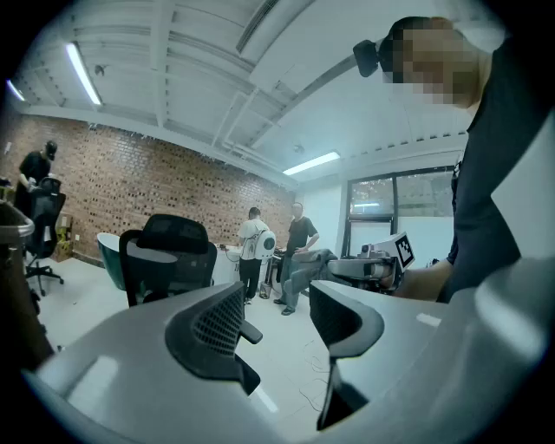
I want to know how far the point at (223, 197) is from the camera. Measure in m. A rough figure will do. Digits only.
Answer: 2.48
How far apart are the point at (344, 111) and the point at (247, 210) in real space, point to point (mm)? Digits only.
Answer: 2466
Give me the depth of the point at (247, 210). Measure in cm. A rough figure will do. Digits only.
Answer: 281
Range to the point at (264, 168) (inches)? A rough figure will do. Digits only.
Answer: 116
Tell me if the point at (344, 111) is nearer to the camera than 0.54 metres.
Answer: No.
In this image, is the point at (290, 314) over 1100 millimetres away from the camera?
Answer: Yes.
